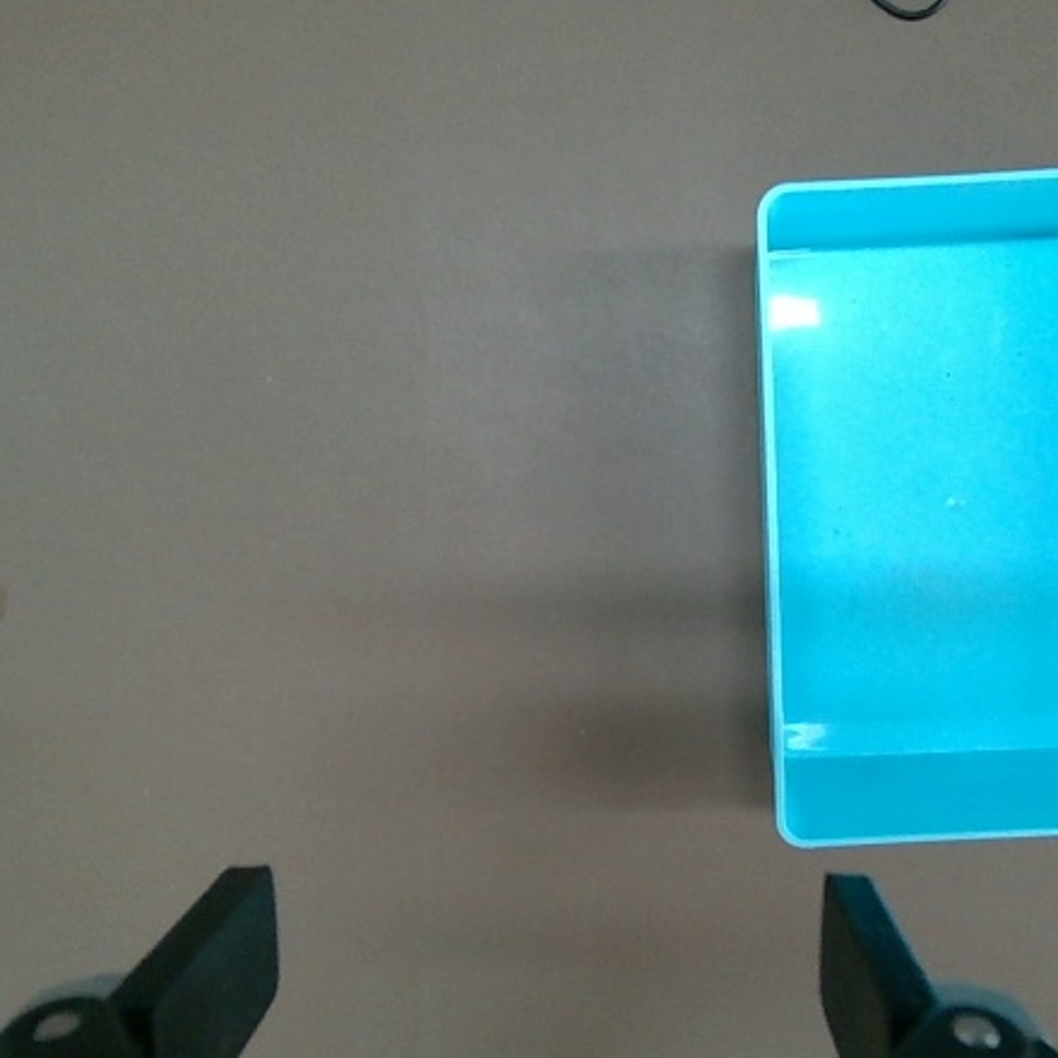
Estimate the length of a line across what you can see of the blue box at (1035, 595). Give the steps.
Actual span: about 31.9 cm
Endpoints: (1023, 173), (1042, 834)
Span in the image = sqrt((1042 - 1023)^2 + (834 - 173)^2) = 661 px
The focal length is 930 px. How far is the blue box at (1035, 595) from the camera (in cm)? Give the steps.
Distance = focal length * actual span / span in the image = 930 * 31.9 / 661 = 44.9 cm
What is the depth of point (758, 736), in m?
0.560
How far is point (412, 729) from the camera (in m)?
0.568
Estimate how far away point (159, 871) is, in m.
0.586
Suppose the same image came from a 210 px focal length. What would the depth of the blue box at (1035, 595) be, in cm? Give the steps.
Distance = focal length * actual span / span in the image = 210 * 31.9 / 661 = 10.1 cm
